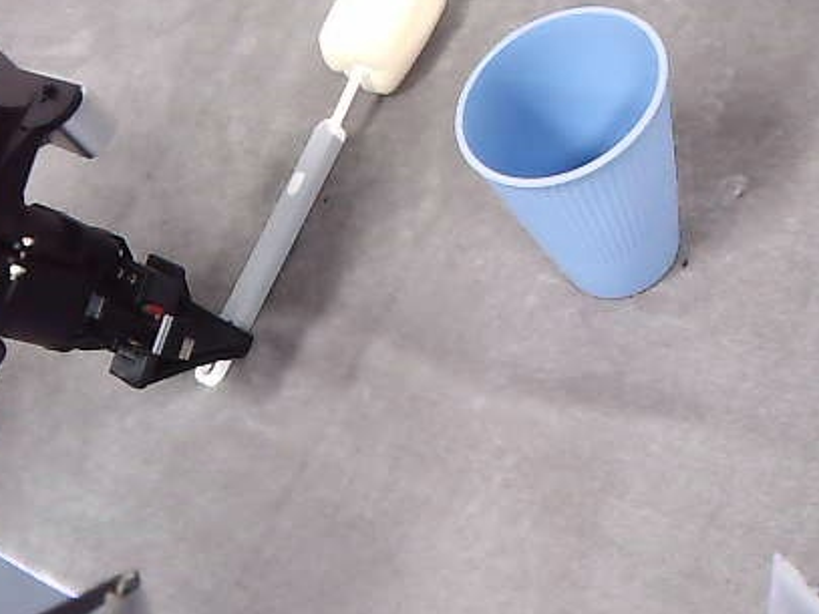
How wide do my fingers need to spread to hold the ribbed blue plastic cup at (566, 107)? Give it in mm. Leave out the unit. 78
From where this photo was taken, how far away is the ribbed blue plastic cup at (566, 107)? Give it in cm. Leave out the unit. 39.0
